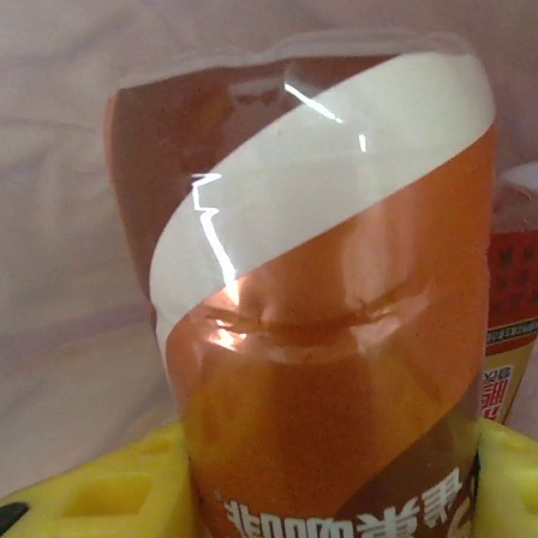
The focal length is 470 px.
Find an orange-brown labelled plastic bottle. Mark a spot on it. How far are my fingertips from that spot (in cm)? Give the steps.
Where the fingertips would meet: at (331, 451), depth ≈ 9.3 cm
Orange-brown labelled plastic bottle: at (303, 184), depth ≈ 5.6 cm
Ahead = object depth - fingertip depth = 5.6 - 9.3 = -3.7 cm
Right of the fingertips ≈ -0.4 cm
Down from the fingertips ≈ -4.6 cm
Straight-line distance = √(ahead² + right² + down²) = √((-3.7)² + (-0.4)² + (-4.6)²) = 5.9 cm
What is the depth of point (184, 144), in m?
0.06
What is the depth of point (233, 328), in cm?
6.1
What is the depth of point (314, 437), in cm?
6.0
